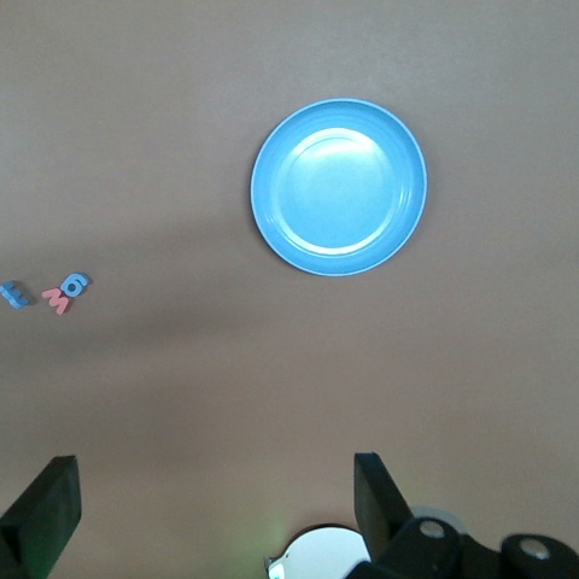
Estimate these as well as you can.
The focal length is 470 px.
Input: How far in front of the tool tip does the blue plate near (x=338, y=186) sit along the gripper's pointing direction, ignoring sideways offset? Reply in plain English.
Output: In the pointing direction, the distance still to close between the jaws and the blue plate near (x=338, y=186) is 0.398 m.
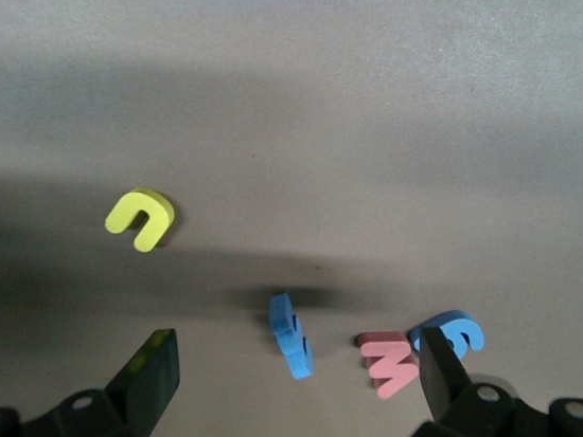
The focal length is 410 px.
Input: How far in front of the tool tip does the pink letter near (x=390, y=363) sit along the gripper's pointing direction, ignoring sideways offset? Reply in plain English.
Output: In the pointing direction, the distance still to close between the jaws and the pink letter near (x=390, y=363) is 0.037 m.
